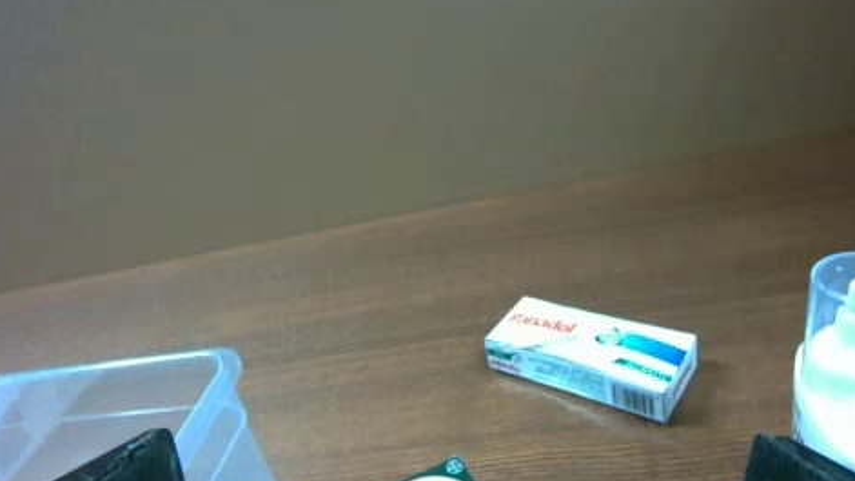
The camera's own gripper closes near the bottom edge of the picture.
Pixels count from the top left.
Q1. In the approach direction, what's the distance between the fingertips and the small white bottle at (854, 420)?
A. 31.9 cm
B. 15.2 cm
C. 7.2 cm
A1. C

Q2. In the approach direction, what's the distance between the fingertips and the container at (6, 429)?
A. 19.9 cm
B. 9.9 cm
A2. A

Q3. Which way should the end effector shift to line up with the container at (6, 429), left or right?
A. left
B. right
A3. A

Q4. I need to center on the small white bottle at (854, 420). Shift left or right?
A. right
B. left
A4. A

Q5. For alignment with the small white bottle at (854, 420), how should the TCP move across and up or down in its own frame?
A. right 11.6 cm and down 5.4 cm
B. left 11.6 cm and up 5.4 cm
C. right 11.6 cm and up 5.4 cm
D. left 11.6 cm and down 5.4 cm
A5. A

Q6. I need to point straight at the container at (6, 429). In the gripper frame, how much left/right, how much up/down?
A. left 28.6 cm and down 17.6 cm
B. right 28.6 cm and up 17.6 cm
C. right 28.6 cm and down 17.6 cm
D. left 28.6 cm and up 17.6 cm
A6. A

